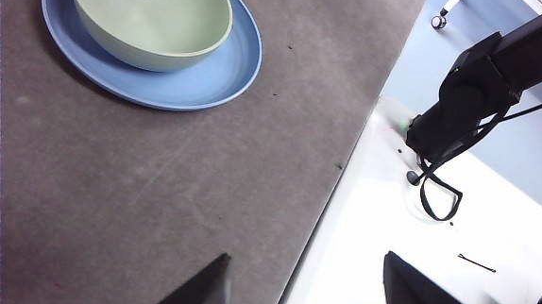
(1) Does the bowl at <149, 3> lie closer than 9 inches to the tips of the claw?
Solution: no
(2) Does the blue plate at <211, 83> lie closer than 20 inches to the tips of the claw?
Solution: yes
